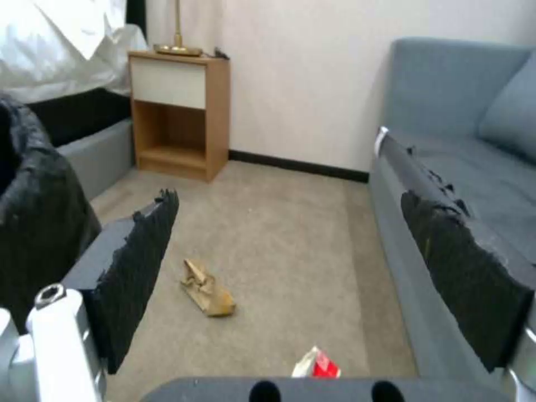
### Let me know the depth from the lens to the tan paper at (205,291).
71.6 cm

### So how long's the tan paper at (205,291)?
16.0 cm

